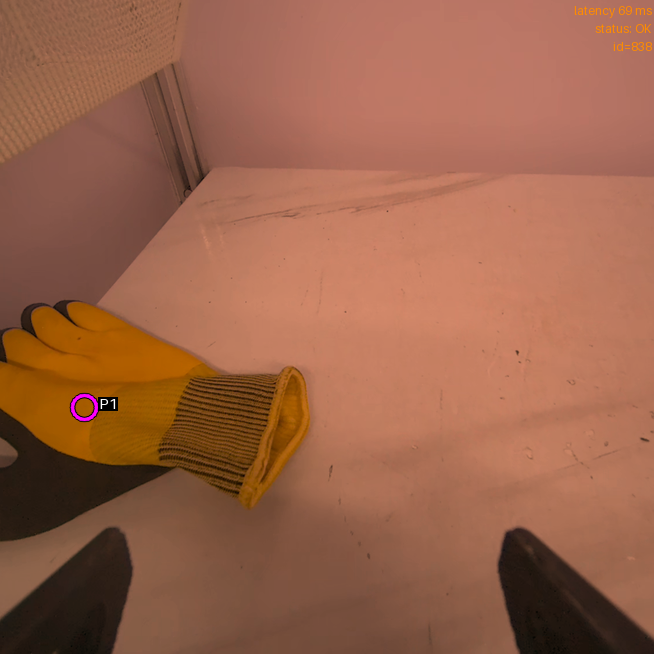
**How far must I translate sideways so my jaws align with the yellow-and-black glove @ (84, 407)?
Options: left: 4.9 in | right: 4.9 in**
left: 4.9 in

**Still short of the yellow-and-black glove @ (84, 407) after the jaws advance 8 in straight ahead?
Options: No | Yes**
No

